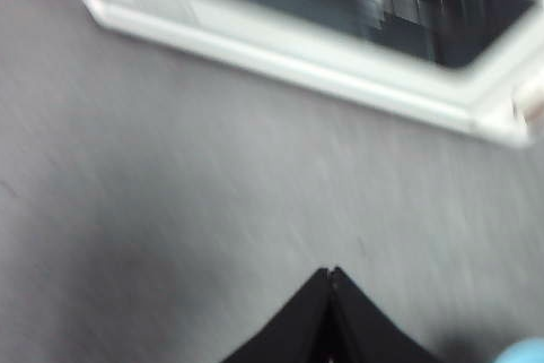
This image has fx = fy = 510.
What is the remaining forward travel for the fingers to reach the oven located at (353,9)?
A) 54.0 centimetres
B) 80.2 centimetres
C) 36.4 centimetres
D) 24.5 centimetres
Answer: D
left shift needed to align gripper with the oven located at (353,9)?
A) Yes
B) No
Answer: B
